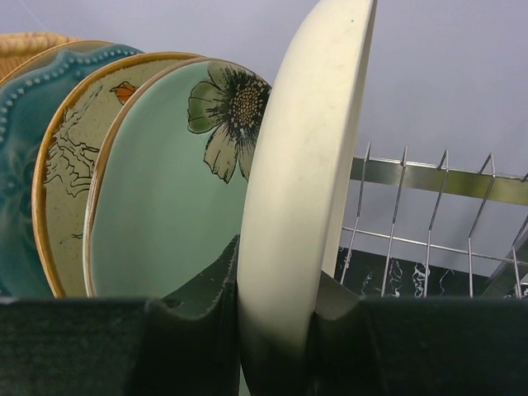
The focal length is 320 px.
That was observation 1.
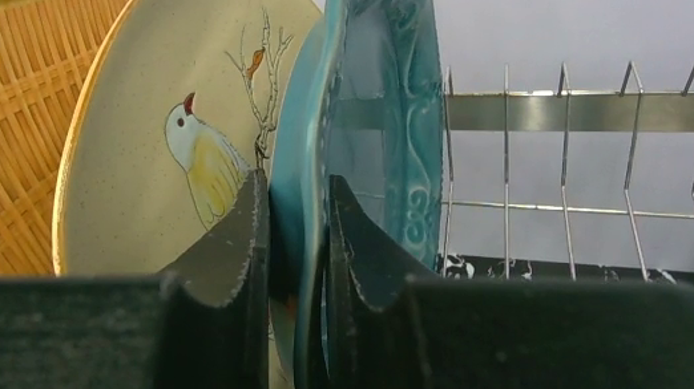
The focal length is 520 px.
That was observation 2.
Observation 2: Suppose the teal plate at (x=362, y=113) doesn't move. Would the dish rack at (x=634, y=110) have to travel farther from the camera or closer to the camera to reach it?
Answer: closer
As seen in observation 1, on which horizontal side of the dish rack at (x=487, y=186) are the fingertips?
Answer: left
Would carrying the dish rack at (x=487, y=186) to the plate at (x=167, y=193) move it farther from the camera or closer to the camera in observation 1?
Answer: closer
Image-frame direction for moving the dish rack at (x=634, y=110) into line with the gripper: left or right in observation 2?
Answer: left
